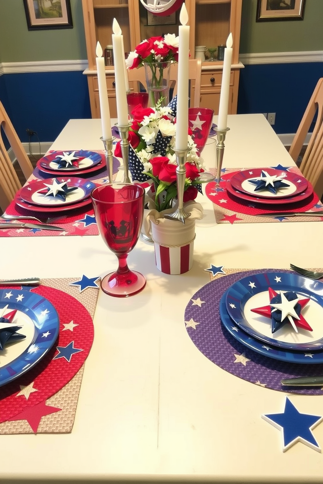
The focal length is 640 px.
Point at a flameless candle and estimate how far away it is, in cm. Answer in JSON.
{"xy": [182, 82], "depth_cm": 110.5}
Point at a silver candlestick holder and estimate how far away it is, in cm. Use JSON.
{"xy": [180, 187], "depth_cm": 118.6}
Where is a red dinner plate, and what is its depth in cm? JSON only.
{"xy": [281, 193], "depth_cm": 158.1}
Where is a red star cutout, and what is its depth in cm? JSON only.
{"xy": [268, 311], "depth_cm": 113.0}
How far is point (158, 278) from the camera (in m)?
1.296
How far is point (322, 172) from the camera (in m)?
1.925
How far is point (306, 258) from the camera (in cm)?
133.7
